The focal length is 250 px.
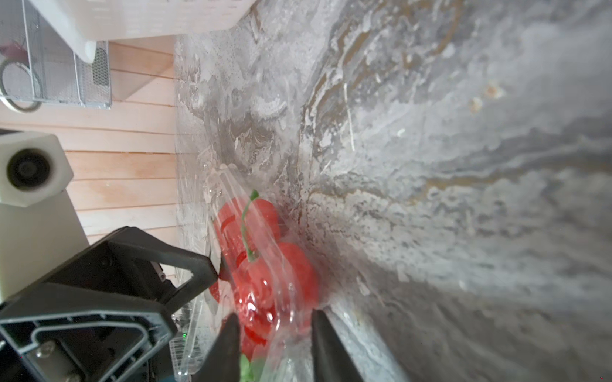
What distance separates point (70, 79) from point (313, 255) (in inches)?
24.87

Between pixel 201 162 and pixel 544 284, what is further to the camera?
pixel 201 162

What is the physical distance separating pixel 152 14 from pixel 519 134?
0.561ft

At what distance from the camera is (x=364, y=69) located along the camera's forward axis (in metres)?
0.10

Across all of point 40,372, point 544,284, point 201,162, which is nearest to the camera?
point 544,284

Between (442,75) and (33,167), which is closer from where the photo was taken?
(442,75)

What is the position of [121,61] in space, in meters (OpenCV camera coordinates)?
(-0.442, -0.290, 0.541)

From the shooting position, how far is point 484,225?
0.224ft

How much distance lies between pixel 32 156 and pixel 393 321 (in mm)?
186

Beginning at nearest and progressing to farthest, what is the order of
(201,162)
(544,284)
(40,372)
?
(544,284)
(40,372)
(201,162)

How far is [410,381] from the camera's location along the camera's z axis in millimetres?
87

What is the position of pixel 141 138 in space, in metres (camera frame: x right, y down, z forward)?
(-0.427, -0.128, 0.597)

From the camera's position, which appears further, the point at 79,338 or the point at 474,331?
the point at 79,338

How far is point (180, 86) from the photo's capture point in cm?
47.8

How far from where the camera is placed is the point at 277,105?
0.15m

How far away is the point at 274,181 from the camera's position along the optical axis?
0.16 m

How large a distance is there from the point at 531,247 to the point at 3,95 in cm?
72.7

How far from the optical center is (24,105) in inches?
17.51

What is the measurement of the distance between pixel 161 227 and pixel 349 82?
0.73 metres

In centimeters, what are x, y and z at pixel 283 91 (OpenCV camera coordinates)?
(-1.4, -5.5, 14.5)

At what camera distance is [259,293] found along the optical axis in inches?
4.27

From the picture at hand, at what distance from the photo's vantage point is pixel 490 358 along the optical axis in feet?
0.23

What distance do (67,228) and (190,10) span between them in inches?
5.82
